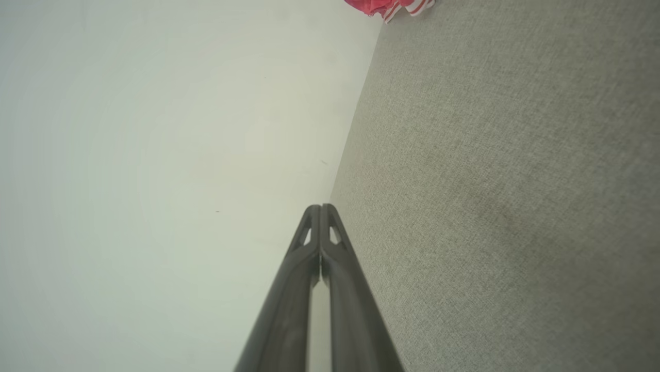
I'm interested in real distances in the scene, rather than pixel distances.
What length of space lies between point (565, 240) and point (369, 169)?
0.767 ft

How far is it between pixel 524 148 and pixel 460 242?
6.7 cm

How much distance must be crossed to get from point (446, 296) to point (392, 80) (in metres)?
0.27

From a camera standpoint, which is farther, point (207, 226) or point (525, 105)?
point (207, 226)

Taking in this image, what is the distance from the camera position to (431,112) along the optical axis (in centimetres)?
22.3

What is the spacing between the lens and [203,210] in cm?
63.6

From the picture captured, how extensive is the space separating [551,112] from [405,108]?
16.2 cm

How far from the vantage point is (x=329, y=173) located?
629 mm

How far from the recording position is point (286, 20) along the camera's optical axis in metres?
0.49

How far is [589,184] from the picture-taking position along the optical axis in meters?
0.11

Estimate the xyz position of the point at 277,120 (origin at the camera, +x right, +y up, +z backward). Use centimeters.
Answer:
(-12.1, 19.1, -56.6)

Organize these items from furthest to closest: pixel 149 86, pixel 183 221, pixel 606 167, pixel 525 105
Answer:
1. pixel 183 221
2. pixel 149 86
3. pixel 525 105
4. pixel 606 167

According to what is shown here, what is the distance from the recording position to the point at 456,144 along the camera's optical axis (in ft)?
0.61

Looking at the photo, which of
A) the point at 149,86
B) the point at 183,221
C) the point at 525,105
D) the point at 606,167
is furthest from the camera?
the point at 183,221

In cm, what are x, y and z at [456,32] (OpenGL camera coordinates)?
(10.6, 14.6, -20.8)

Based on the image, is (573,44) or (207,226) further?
(207,226)

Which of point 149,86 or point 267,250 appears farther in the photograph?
point 267,250

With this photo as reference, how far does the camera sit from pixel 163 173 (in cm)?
57.9

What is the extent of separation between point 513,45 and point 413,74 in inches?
5.02

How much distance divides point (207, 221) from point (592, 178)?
2.289 ft

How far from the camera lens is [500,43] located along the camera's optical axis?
0.16m

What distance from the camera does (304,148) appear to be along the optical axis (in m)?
0.60

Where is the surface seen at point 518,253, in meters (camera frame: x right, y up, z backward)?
(0.100, -0.026, -0.132)
